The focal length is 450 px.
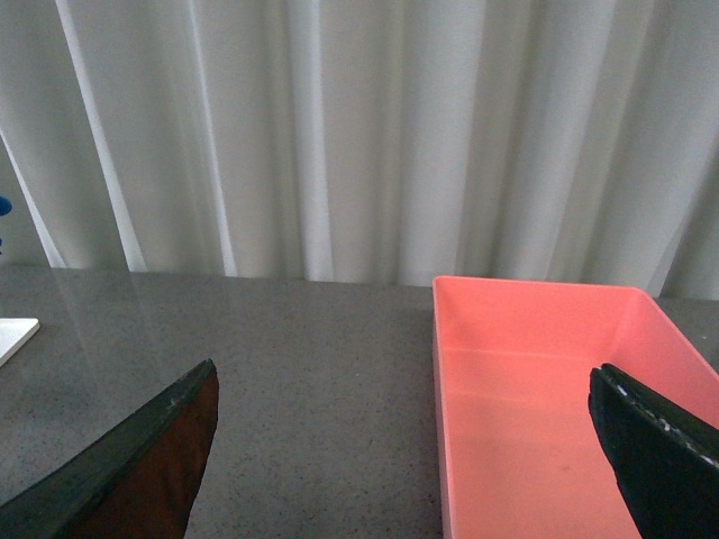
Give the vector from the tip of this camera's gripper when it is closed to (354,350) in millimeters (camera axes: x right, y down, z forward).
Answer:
(-15, 75, 477)

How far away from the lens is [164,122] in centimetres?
65.1

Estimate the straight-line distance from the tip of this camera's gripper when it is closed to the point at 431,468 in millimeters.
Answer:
367

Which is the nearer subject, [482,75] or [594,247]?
[482,75]

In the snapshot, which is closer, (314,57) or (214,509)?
(214,509)

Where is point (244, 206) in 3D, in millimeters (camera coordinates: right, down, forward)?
(-176, -105, 682)

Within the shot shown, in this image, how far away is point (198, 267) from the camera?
2.582 ft

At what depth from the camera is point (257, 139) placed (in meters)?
0.642

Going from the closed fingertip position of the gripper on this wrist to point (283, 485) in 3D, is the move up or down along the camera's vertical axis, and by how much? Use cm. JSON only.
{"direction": "down", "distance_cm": 17.1}

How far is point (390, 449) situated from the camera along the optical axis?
0.443 meters

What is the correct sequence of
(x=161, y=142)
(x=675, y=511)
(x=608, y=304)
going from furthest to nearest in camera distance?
(x=161, y=142) → (x=608, y=304) → (x=675, y=511)

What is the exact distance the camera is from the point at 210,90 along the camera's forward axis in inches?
22.88

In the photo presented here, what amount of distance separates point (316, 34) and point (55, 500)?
577 millimetres

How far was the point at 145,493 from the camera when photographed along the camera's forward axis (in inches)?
2.84

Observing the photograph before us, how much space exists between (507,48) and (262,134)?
34.6cm

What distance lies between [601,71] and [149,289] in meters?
0.698

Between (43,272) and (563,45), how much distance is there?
2.803 feet

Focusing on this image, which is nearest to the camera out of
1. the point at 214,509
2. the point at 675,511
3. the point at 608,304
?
the point at 675,511

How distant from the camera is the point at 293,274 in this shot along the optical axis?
777 millimetres

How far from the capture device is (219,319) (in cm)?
63.6

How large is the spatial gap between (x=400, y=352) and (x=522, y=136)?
1.115 ft

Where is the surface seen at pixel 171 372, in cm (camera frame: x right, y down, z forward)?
(-22.9, 11.8, 54.1)

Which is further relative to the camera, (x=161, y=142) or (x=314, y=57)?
(x=161, y=142)

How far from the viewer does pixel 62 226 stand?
72.9 centimetres

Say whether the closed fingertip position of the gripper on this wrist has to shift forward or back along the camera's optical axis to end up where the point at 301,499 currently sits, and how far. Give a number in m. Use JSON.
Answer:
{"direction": "forward", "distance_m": 0.296}

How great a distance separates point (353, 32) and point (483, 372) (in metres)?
0.443

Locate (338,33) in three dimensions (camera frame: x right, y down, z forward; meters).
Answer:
(-0.026, -0.294, 0.540)
